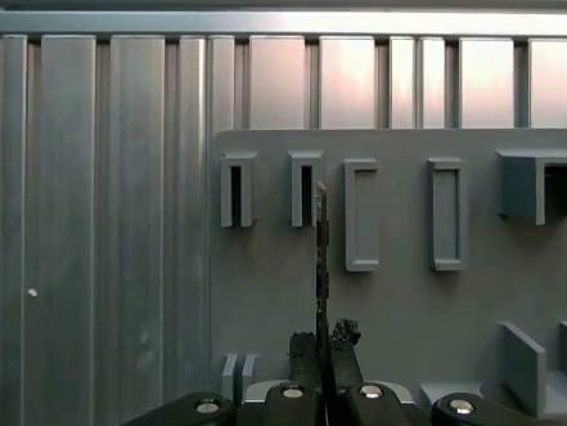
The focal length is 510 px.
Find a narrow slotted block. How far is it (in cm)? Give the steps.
Pixel: (360, 170)
Endpoints: (361, 160), (361, 270)
Span in pixels = 270 - 160 = 110 px
Real span ≈ 5.8 cm
Depth = focal length · real span / span in pixels = 510 · 5.8 / 110 = 26.9 cm
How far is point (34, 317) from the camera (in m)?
0.29
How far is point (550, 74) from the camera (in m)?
0.29
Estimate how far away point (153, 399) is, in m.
0.29
